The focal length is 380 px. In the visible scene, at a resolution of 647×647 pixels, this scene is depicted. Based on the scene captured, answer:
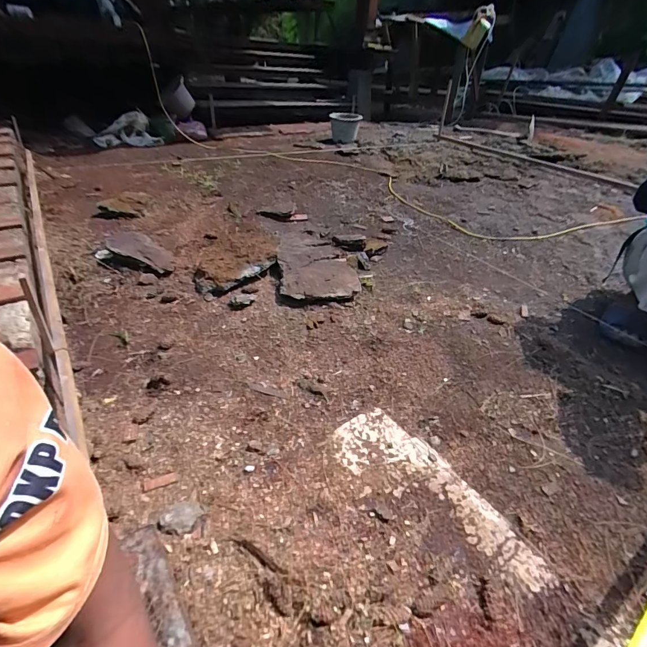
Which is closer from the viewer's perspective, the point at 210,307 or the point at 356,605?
the point at 356,605

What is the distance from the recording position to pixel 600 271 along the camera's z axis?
152.7 centimetres

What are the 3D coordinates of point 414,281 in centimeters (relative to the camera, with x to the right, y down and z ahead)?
(33.9, -15.9, 142.1)

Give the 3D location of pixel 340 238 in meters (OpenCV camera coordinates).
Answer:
(0.075, -0.374, 1.650)

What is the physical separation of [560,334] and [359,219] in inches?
41.34

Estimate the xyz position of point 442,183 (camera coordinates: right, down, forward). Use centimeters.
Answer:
(72.3, -85.3, 230.1)

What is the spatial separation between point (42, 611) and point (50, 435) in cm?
10.1

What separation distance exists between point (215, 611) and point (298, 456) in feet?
1.039

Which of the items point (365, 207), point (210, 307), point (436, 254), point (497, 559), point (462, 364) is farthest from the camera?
point (365, 207)

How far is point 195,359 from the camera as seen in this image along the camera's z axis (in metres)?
1.044

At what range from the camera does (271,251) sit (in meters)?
1.432

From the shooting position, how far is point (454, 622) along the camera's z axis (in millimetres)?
604

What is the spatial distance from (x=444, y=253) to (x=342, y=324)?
68.9 centimetres

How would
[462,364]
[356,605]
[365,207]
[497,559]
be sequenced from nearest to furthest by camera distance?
[356,605], [497,559], [462,364], [365,207]

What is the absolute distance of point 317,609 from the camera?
59.5 centimetres

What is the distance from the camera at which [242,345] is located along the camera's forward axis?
110.0 centimetres

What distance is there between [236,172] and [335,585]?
2343 millimetres

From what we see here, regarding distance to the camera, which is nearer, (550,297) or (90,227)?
(550,297)

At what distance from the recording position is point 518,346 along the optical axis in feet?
3.798

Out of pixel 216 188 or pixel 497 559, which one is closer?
pixel 497 559

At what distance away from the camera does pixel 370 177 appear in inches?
92.07

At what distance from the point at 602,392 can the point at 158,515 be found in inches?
43.29

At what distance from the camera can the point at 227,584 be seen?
621 mm
